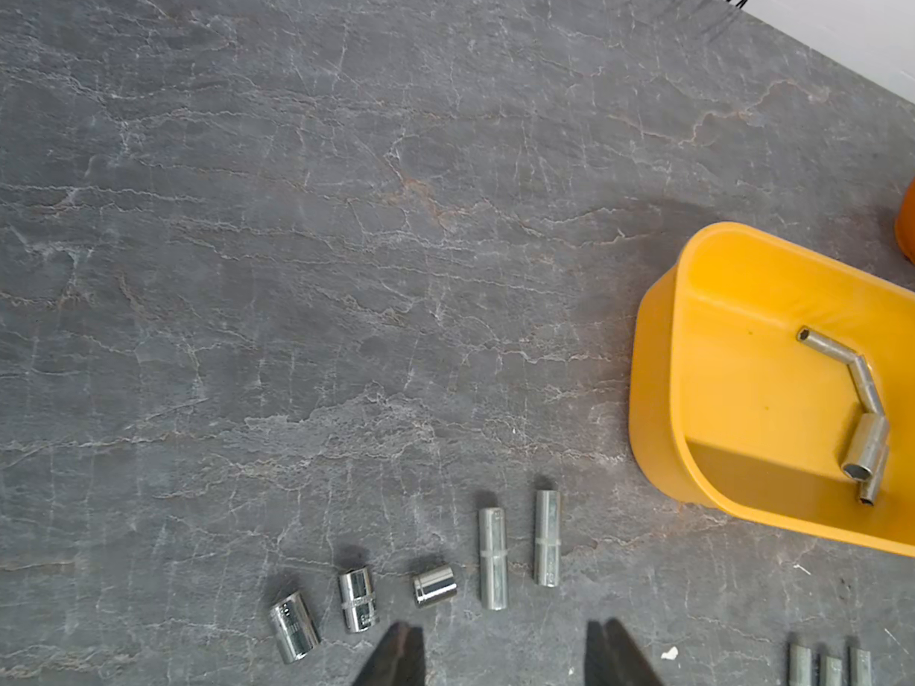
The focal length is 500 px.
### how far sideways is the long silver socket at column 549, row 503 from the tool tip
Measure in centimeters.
3 cm to the right

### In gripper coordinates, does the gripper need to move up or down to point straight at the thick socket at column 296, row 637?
Down

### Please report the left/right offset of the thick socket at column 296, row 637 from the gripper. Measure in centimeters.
10 cm to the left

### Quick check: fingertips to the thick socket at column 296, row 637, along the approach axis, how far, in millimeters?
~90 mm

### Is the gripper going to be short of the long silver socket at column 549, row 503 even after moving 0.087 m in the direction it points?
Yes

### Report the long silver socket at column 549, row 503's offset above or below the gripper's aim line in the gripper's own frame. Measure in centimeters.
11 cm down

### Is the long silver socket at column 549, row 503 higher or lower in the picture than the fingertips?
Higher

